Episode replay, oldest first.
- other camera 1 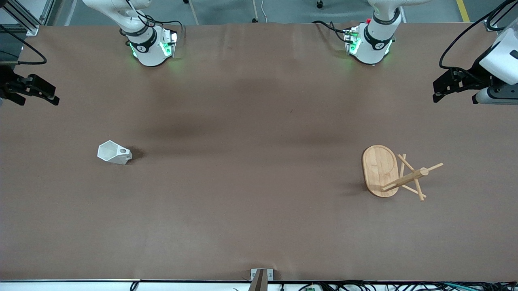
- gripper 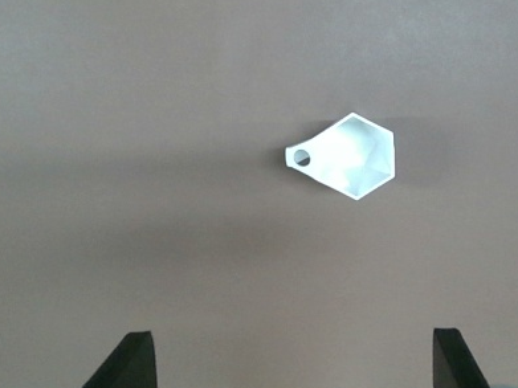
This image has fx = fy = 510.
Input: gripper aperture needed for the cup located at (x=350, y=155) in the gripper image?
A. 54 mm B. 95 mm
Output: B
